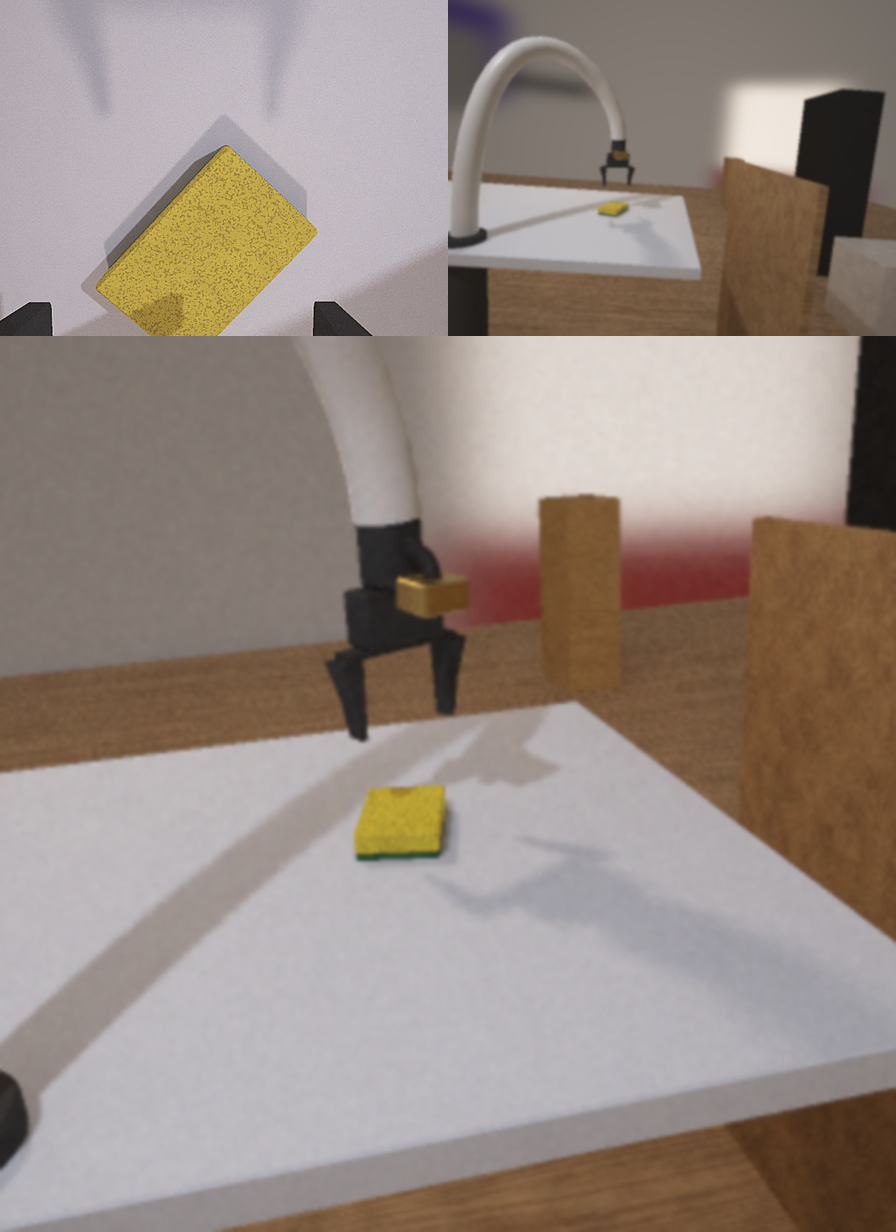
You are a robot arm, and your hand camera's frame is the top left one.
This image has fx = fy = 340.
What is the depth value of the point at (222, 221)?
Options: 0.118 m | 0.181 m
0.181 m
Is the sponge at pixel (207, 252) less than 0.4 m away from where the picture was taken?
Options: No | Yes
Yes
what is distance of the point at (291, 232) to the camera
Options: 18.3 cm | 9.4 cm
18.3 cm
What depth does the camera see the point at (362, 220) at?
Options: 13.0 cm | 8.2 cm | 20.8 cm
20.8 cm
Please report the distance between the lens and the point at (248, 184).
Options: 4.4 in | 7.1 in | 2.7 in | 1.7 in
7.1 in
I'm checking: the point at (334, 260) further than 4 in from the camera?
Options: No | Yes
Yes
